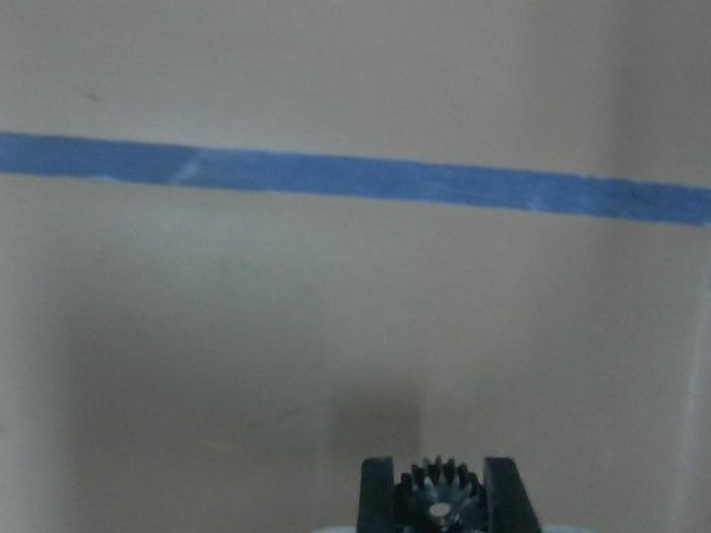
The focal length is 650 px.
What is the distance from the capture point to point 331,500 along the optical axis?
176 millimetres

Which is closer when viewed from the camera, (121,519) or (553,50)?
(553,50)

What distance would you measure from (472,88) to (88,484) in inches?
5.77

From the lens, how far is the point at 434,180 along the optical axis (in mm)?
163

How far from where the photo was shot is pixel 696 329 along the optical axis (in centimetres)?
16.4

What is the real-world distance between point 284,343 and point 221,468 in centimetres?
3.9

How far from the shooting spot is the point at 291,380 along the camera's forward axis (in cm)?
17.2

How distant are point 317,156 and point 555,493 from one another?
110 mm

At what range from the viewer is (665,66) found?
0.16 m

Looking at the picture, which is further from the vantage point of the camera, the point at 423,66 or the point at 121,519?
the point at 121,519

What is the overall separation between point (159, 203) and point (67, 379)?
5.4 centimetres

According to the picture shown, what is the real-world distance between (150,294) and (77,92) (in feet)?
0.18

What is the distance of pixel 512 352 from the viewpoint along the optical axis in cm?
16.8

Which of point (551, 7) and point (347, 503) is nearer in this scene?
point (551, 7)

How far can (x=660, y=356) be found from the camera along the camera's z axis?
6.53 inches

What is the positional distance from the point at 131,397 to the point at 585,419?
0.12 meters

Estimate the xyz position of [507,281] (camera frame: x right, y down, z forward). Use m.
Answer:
(0.039, 0.004, 0.165)

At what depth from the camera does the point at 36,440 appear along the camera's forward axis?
0.18m

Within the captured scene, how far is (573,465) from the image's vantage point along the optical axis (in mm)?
171

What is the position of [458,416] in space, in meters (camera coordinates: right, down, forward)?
(0.027, 0.040, 0.171)

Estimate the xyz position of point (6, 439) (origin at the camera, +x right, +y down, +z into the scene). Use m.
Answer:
(-0.094, 0.047, 0.178)
